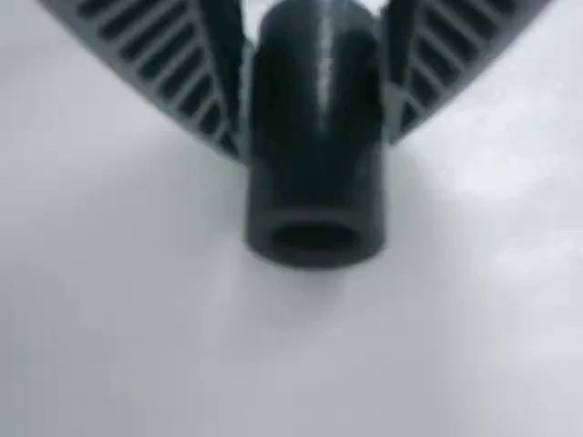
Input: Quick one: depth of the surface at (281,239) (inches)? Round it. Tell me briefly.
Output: About 4 inches.
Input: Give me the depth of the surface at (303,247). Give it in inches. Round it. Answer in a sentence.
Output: That's 4 inches.
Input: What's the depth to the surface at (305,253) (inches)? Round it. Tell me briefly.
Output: Close to 4 inches.
